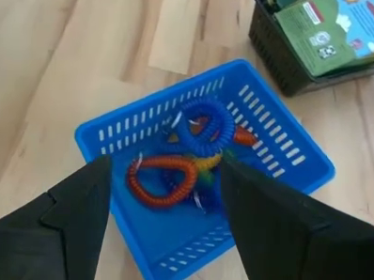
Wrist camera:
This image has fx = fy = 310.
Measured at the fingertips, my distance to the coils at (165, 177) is 14.2 cm.
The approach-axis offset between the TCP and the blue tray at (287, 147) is 11.9 cm.
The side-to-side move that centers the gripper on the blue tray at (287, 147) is 10.2 cm right.
